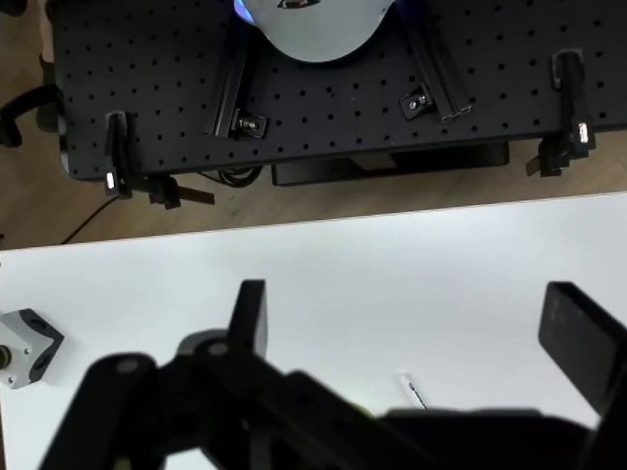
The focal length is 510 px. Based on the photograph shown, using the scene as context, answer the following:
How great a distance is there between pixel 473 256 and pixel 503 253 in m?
0.03

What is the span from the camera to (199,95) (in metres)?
0.61

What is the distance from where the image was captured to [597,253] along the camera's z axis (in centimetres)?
56.8

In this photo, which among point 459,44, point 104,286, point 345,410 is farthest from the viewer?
point 104,286

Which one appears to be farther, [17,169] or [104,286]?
[17,169]

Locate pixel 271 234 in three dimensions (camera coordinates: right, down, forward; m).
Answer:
(-0.054, -0.001, 0.654)

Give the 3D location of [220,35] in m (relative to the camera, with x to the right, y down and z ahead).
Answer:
(-0.108, -0.232, 0.600)

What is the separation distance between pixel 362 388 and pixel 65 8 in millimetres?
600

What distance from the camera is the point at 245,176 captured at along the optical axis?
1.44m

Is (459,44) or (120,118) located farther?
(120,118)

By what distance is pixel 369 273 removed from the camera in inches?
24.65

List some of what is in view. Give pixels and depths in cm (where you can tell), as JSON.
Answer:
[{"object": "black perforated plate", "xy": [350, 117], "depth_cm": 56.9}, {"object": "white table", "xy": [139, 277], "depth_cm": 70.0}, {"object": "pen", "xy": [410, 389], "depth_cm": 61.0}, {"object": "mug", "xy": [361, 410]}]

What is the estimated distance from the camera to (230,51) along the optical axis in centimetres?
58.4

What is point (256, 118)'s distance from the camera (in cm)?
58.7

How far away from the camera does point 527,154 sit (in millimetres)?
1320

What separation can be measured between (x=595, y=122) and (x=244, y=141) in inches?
14.53

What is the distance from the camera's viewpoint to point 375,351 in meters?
0.63

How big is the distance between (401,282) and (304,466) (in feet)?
1.78
